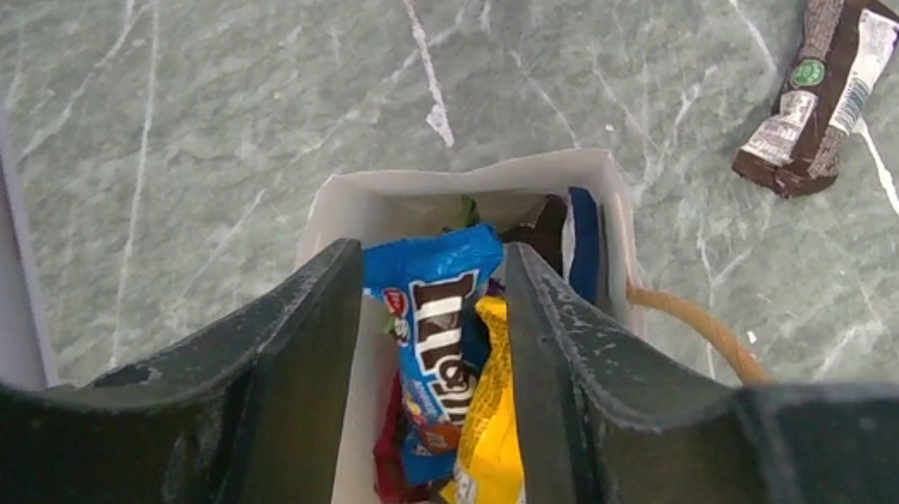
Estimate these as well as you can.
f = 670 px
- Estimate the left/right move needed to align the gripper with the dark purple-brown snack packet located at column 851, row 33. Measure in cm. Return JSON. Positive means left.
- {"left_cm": -21.0}
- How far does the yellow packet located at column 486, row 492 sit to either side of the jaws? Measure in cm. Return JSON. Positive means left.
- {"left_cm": -0.9}
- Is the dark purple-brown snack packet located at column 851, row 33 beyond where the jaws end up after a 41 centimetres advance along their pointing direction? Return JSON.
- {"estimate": false}
